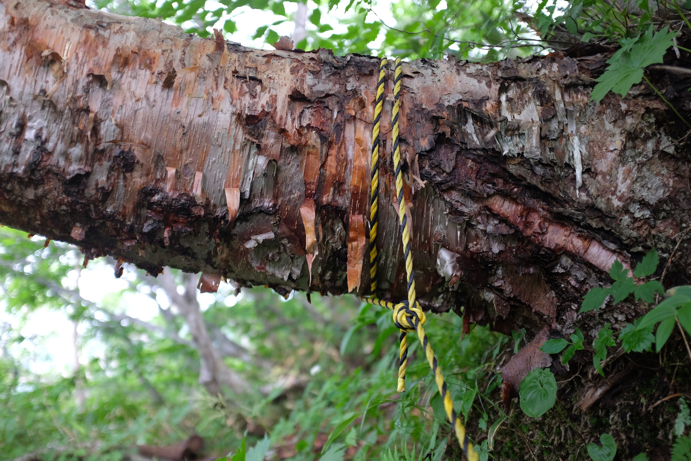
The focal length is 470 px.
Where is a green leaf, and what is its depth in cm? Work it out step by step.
Position in the image: (632, 62)
Endpoints: (591, 100), (668, 29)
Apparent span = √((668 − 591)² + (100 − 29)²) = 105 px
Physical span ≈ 12.4 cm
Distance from the camera = focal length × physical span ÷ apparent span = 470 × 12.4 ÷ 105 = 55.5 cm
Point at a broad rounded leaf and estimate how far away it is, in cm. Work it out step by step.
Position in the image: (537, 392)
Endpoints: (531, 417), (544, 370)
Apparent span = √((544 − 531)² + (417 − 370)²) = 49 px
Physical span ≈ 6.1 cm
Distance from the camera = focal length × physical span ÷ apparent span = 470 × 6.1 ÷ 49 = 58.5 cm
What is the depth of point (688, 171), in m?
0.58
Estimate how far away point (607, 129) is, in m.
0.61
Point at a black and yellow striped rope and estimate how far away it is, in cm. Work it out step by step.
Position in the image: (376, 182)
Endpoints: (372, 291), (382, 59)
Apparent span = √((382 − 372)² + (291 − 59)²) = 232 px
Physical span ≈ 30.6 cm
Distance from the camera = focal length × physical span ÷ apparent span = 470 × 30.6 ÷ 232 = 62.0 cm
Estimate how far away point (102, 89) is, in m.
0.61
